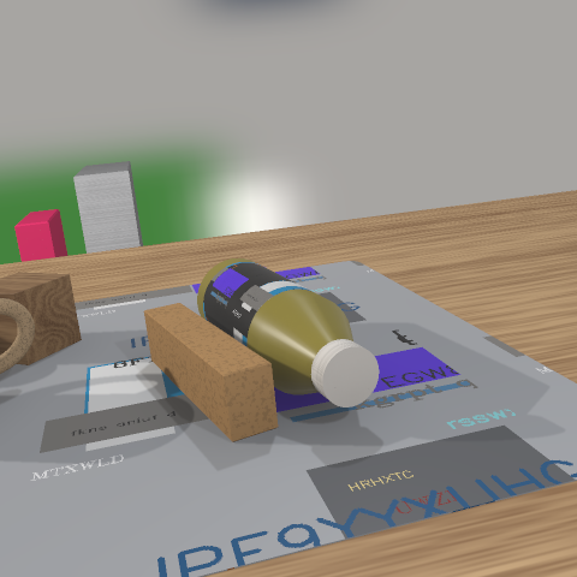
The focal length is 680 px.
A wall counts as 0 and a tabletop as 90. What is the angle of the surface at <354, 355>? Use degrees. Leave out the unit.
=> 0
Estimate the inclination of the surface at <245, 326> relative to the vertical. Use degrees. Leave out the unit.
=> 22
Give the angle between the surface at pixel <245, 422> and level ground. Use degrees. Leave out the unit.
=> 90
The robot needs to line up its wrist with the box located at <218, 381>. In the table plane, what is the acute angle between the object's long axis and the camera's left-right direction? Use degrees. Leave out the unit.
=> 63
